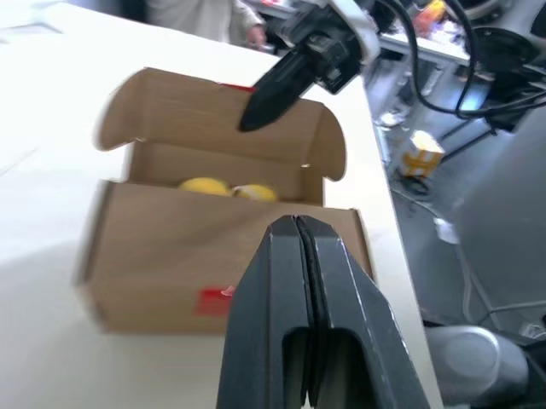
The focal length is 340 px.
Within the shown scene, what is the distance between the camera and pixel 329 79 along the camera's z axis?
0.848 ft

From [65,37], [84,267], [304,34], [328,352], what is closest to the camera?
[328,352]

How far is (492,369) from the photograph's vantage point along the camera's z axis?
37.6cm

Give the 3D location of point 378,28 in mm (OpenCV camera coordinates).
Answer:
(79, -134, 250)

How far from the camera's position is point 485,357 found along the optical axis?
386 mm

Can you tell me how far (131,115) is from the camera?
0.887ft

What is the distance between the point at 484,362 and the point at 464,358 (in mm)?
20

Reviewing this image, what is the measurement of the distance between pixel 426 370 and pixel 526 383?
0.23 m

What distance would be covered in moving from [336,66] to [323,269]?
0.22 metres

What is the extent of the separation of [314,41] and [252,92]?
0.06m

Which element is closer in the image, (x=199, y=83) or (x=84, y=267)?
(x=84, y=267)

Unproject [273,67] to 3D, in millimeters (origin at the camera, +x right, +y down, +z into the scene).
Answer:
(1, -111, 268)

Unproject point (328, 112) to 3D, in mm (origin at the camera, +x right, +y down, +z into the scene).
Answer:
(48, -82, 293)

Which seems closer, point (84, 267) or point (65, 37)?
point (84, 267)

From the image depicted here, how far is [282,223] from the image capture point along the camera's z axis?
0.275ft

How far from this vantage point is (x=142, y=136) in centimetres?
29.3

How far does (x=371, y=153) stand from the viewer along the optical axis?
0.48 meters

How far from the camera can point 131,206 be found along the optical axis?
193 mm

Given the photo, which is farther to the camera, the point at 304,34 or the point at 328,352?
the point at 304,34

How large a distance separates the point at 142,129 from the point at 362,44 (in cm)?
18.9

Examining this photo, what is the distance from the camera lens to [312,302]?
0.06 m

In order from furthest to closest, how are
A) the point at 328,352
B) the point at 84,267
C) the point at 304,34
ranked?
the point at 304,34 → the point at 84,267 → the point at 328,352

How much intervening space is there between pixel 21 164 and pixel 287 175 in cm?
25.7
